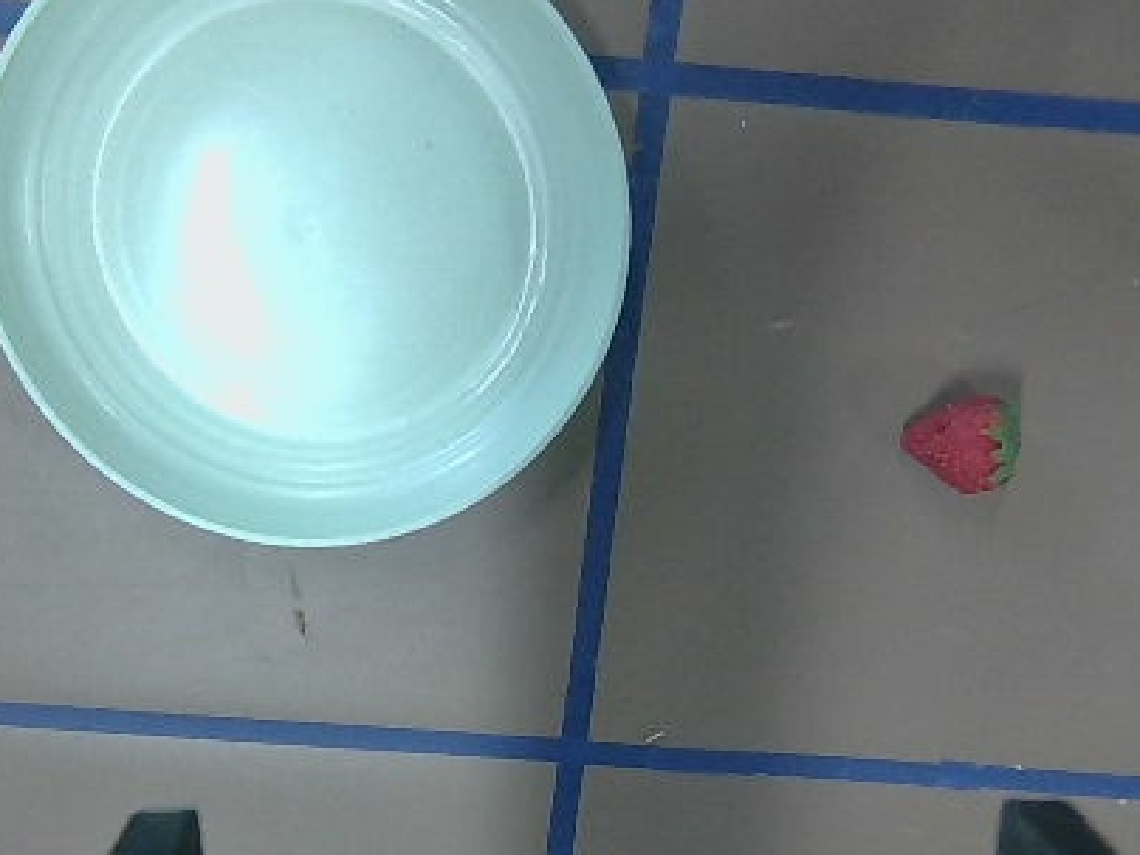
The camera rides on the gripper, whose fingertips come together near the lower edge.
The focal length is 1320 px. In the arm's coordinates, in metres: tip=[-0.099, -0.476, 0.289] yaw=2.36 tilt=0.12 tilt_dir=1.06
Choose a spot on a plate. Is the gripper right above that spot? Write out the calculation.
Plate: pixel (300, 193)
Spot straight below the gripper: (527, 358)
Error right in the picture ≈ -0.070 m
Error up in the picture ≈ 0.052 m
Picture right, in the arm's axes = (cos(yaw), sin(yaw)) = (cos(2.36), sin(2.36)) = (-0.710, 0.704)
Picture up, in the arm's axes = (-sin(yaw), cos(yaw)) = (-0.704, -0.710)
Move = error right × picture right + error up × picture up = -0.070 × (-0.710, 0.704) + 0.052 × (-0.704, -0.710) = (0.013, -0.086) m
New position = tip + move = (-0.099, -0.476) + (0.013, -0.086) = (-0.086, -0.562) m
Length of the move = √(0.013² + (-0.086)²) = 0.087 m
Lined up (within 0.02 m)? 0.087 ≥ 0.02, so no
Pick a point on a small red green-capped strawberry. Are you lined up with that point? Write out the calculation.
Small red green-capped strawberry: pixel (966, 438)
Spot straight below the gripper: (527, 358)
Error right in the picture ≈ 0.139 m
Error up in the picture ≈ -0.028 m
Picture right, in the arm's axes = (cos(yaw), sin(yaw)) = (cos(2.36), sin(2.36)) = (-0.710, 0.704)
Picture up, in the arm's axes = (-sin(yaw), cos(yaw)) = (-0.704, -0.710)
Move = error right × picture right + error up × picture up = 0.139 × (-0.710, 0.704) + (-0.028) × (-0.704, -0.710) = (-0.079, 0.118) m
New position = tip + move = (-0.099, -0.476) + (-0.079, 0.118) = (-0.178, -0.358) m
Length of the move = √((-0.079)² + 0.118²) = 0.142 m
Lined up (within 0.02 m)? 0.142 ≥ 0.02, so no
